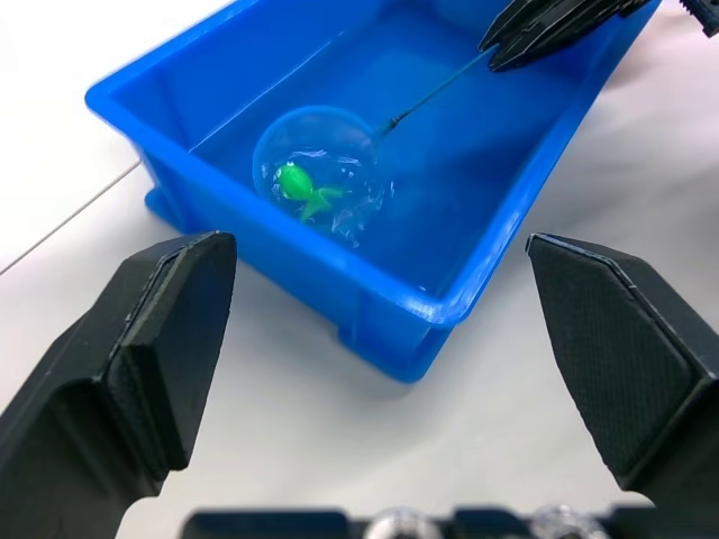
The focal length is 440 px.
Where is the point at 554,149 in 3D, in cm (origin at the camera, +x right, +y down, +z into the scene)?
(8.7, -5.3, 19.5)

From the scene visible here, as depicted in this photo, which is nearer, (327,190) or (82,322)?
(82,322)

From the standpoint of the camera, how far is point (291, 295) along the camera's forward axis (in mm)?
228

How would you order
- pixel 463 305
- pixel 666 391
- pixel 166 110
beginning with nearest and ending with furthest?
1. pixel 666 391
2. pixel 463 305
3. pixel 166 110

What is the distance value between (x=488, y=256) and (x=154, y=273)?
0.413 feet

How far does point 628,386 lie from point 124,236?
0.253 meters

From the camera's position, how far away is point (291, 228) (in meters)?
0.165

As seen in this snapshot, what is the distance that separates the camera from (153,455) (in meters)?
0.064

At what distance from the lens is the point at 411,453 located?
0.198 metres

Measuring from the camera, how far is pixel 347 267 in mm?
160

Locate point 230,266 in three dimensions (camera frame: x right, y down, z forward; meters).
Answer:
(-0.028, -0.001, 0.095)

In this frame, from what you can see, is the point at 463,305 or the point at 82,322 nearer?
the point at 82,322

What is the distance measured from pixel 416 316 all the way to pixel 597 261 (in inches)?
3.27

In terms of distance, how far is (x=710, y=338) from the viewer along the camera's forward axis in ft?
0.197

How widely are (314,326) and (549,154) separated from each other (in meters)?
0.136

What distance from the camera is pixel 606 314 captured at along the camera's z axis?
0.236ft

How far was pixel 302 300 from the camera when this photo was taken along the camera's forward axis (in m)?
0.225

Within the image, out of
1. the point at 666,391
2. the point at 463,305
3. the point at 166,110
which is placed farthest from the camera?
the point at 166,110

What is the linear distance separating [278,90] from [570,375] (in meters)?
0.256

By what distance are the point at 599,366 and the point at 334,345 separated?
0.157 meters

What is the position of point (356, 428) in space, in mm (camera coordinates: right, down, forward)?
(-1, 72, 202)

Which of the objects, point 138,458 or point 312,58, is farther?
point 312,58

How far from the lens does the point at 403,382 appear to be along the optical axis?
0.212 meters
